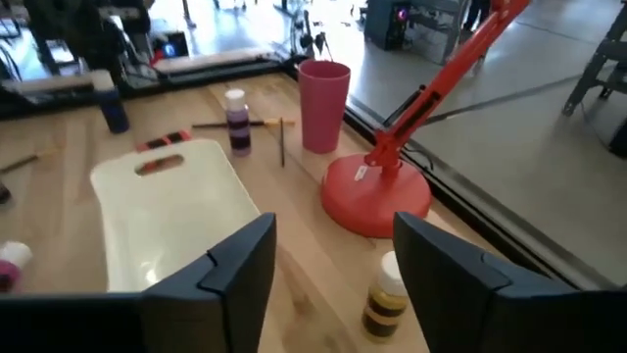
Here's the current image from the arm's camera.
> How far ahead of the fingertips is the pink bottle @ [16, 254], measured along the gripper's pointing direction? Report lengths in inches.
about 6.9 inches
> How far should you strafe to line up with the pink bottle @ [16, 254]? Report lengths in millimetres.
311 millimetres left
